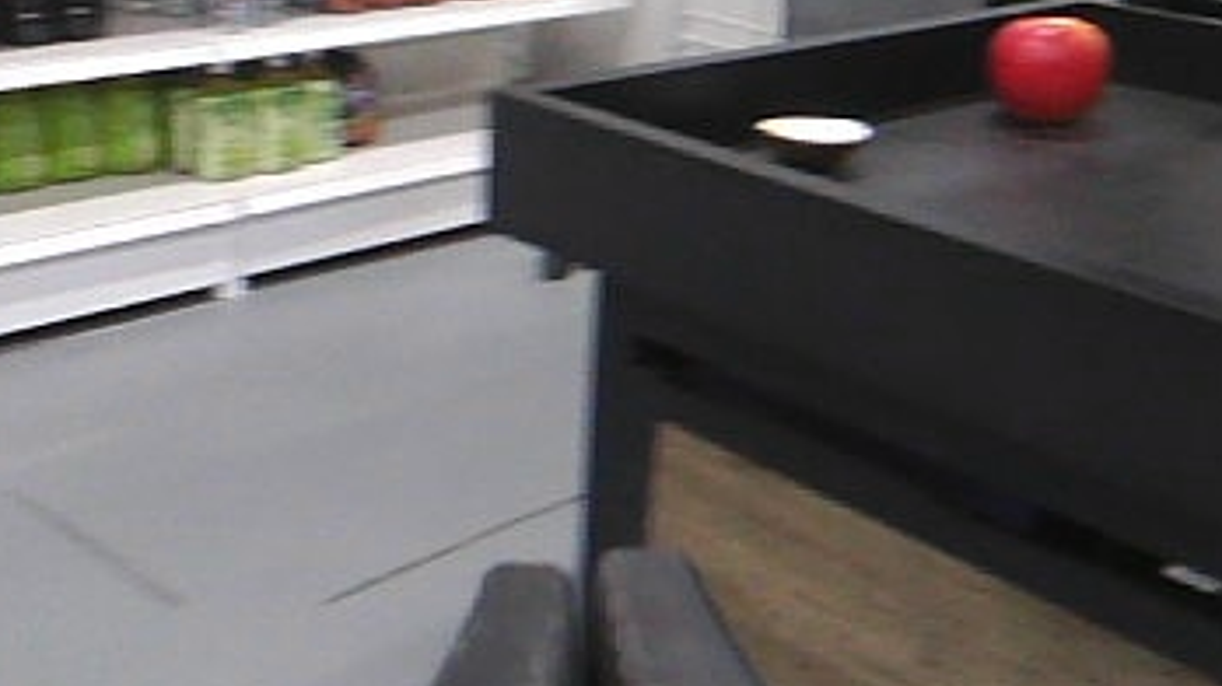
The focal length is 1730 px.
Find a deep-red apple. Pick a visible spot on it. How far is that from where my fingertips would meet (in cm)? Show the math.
Where the fingertips would meet: pixel (588, 682), depth ≈ 12.0 cm
Deep-red apple: pixel (1041, 61), depth ≈ 139.4 cm
Ahead = object depth - fingertip depth = 139.4 - 12.0 = 127.4 cm
Right of the fingertips ≈ 36.7 cm
Down from the fingertips ≈ -18.3 cm
Straight-line distance = sqrt(ahead^2 + right^2 + down^2) = sqrt(127.4^2 + 36.7^2 + (-18.3)^2) = 133.8 cm
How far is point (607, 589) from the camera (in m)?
0.12
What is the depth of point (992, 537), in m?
1.00
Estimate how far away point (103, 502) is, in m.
2.19
